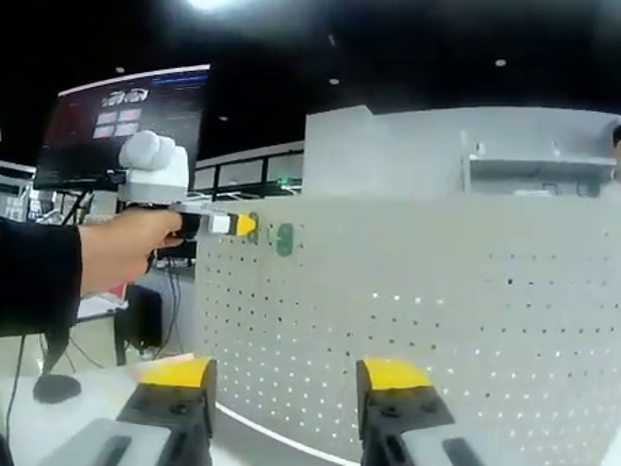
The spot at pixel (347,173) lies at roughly 298 cm from the camera.
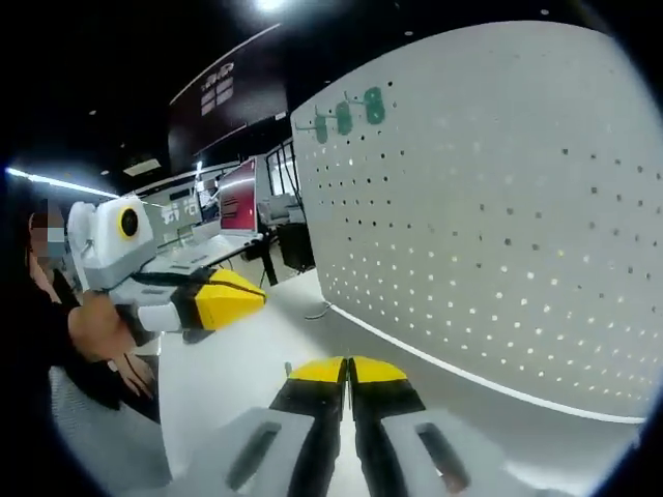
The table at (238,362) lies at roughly 30 cm from the camera.
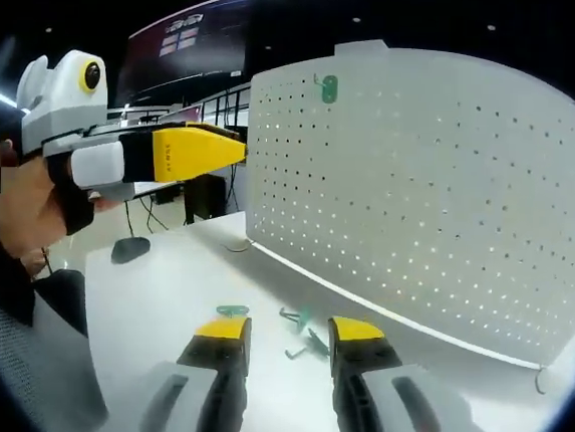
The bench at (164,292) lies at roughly 29 cm from the camera.
